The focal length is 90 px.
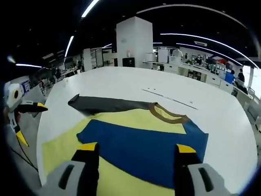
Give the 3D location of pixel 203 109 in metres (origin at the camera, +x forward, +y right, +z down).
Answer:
(0.280, 0.288, 0.019)

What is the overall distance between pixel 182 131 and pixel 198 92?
38.0 cm

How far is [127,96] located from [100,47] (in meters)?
6.701

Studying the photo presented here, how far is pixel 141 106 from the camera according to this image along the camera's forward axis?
0.304 m

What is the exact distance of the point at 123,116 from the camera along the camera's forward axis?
0.261 meters

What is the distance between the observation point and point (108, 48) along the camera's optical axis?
16.822 feet

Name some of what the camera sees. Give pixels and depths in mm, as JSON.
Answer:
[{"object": "grey sleeve", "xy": [106, 104], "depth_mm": 324}, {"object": "white pillar", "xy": [134, 42], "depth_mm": 2226}, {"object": "brown collar", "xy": [167, 116], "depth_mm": 253}]

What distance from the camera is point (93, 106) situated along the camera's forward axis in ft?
1.016

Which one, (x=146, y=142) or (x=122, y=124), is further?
(x=122, y=124)

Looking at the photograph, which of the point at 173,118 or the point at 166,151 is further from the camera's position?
the point at 173,118

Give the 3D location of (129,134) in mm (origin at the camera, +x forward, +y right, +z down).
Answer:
(202, -13, 73)

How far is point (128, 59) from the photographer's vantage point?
2425 millimetres

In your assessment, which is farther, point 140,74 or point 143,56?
point 143,56

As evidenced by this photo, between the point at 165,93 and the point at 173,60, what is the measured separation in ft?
6.547

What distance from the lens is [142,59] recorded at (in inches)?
103.76

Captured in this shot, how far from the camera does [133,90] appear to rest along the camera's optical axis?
0.443 m

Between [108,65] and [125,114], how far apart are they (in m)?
6.038

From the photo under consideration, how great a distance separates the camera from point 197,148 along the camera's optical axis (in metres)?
0.142
